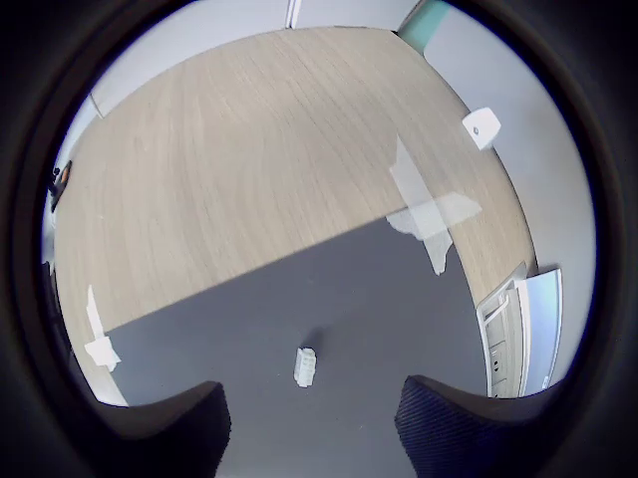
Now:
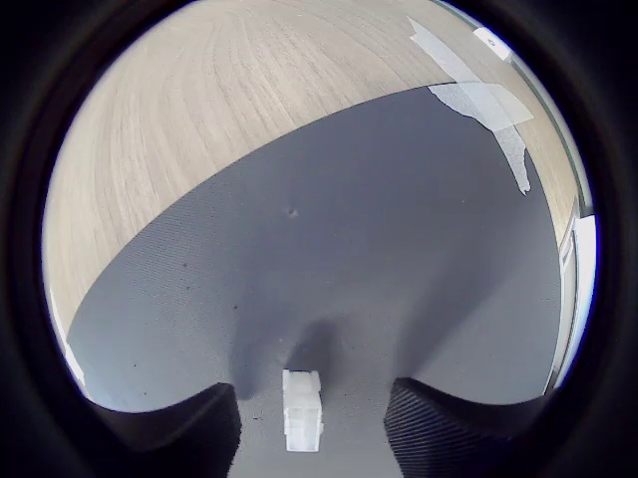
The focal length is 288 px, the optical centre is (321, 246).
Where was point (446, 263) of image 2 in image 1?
[375, 309]
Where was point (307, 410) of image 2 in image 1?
[310, 361]
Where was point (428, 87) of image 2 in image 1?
[385, 216]
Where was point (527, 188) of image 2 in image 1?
[442, 271]
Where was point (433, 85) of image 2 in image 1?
[389, 213]
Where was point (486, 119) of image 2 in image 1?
[421, 232]
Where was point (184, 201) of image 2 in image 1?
[260, 270]
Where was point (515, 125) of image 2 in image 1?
[450, 227]
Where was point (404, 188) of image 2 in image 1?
[359, 276]
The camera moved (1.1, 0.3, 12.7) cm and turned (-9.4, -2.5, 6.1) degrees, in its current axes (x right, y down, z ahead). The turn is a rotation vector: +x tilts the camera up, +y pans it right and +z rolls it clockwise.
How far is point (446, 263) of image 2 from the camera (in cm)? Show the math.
In image 1: (375, 309)
Lens distortion: too large to triangulate
Estimated depth: about 9.1 cm
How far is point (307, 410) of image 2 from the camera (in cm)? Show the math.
In image 1: (310, 361)
Lens distortion: too large to triangulate
Estimated depth: about 6.5 cm
